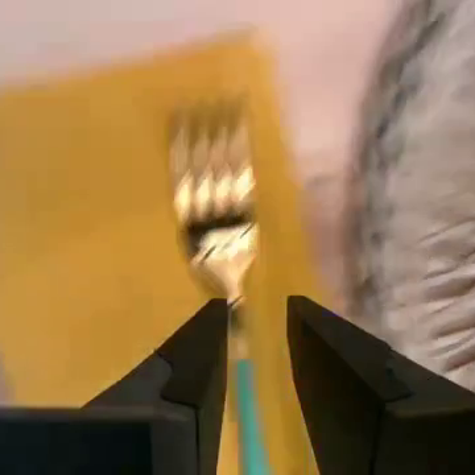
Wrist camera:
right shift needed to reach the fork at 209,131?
no
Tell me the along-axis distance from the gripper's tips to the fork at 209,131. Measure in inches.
Estimated 2 in.
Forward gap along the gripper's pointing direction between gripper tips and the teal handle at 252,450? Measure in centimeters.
Still 4 cm.
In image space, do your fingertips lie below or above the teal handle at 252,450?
The fingertips appear above the teal handle at 252,450 in the photo.
